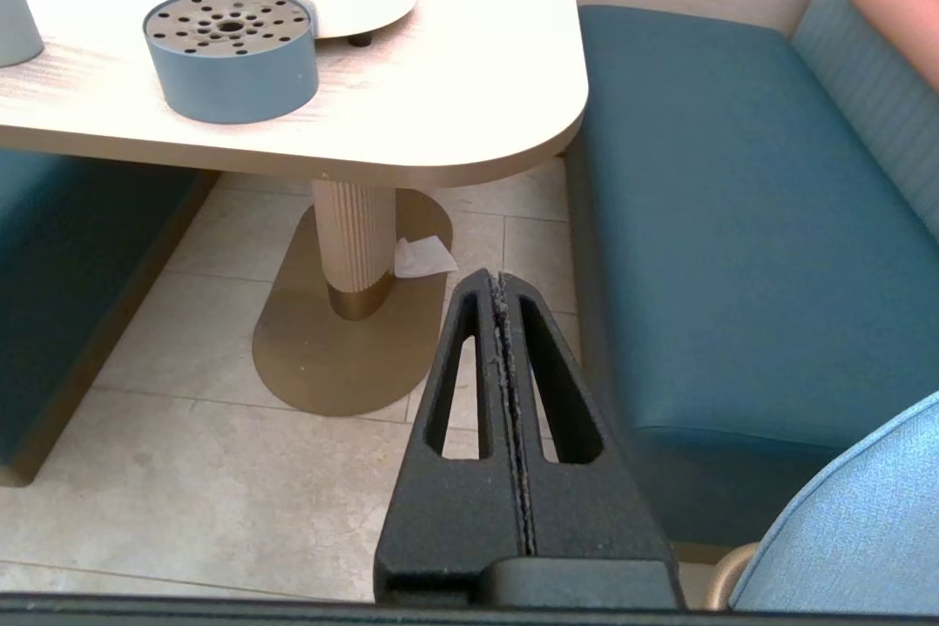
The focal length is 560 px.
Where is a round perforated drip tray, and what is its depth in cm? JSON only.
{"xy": [198, 27], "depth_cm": 40.2}
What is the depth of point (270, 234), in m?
1.378
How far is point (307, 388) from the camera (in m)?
1.095
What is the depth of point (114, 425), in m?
1.023
